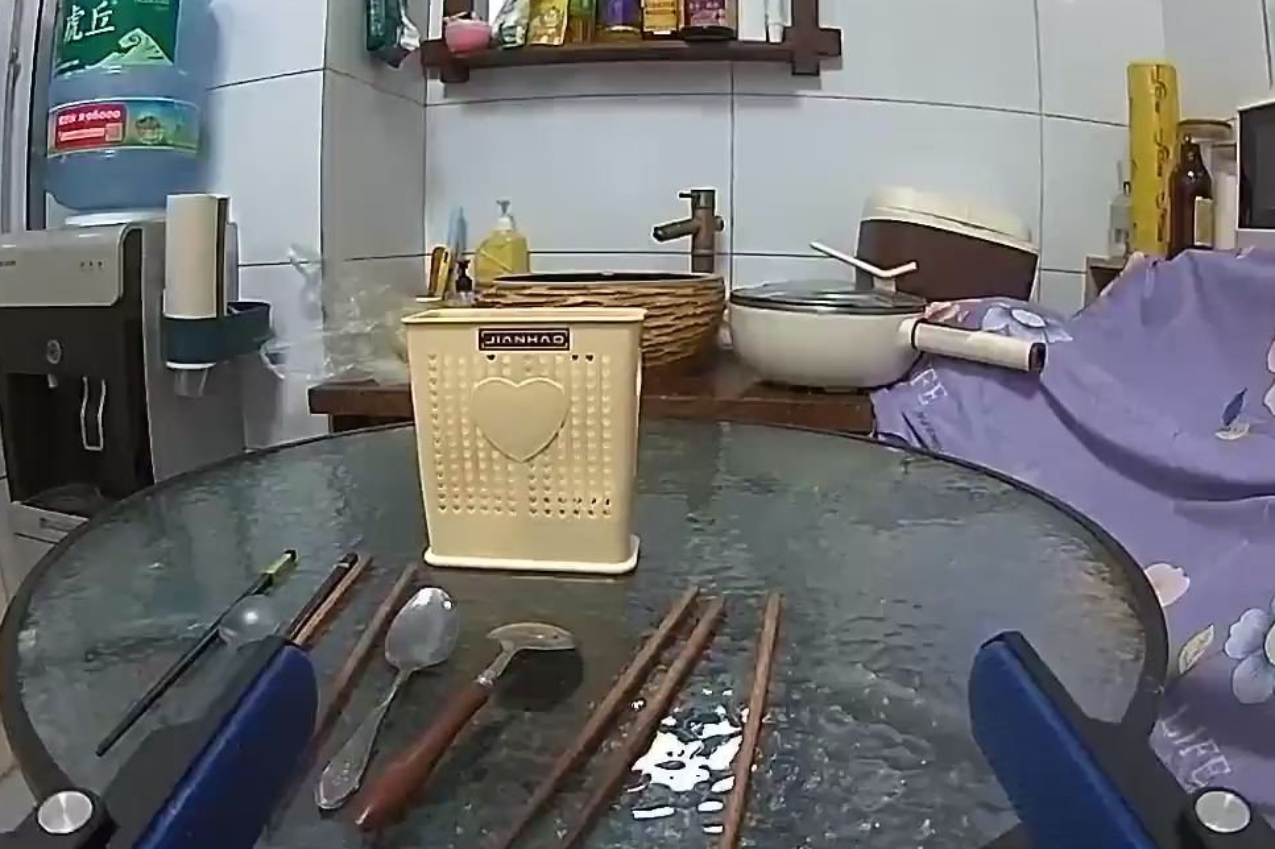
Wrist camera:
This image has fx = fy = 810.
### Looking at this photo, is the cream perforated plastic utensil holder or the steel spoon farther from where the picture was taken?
The cream perforated plastic utensil holder

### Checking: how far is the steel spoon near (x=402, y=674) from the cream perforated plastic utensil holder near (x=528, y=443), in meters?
0.165 m

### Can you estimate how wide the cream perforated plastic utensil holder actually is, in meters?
0.134 m

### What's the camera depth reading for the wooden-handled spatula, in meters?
0.314 m

